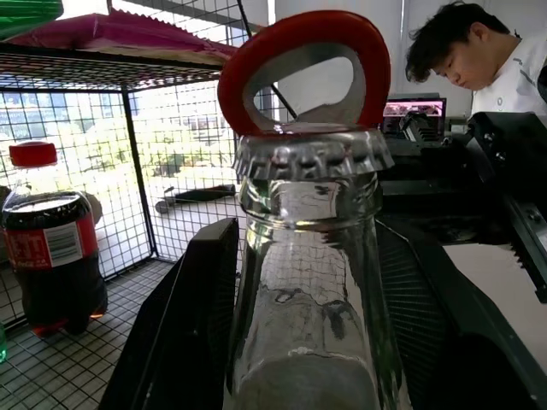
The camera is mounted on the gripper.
Prompt: Need the farther of the person at (479, 59) and the spot at pixel (19, 278) from the camera. Reply in plain English.
Response: It's the person at (479, 59).

Prompt: Report the depth value at the spot at pixel (245, 279). Reply in plain English.
Response: I'd estimate 7.6 centimetres.

Prompt: Camera-to-spot at pixel (361, 93) range? Reply in plain English.
Response: Roughly 7.0 centimetres from the viewpoint.

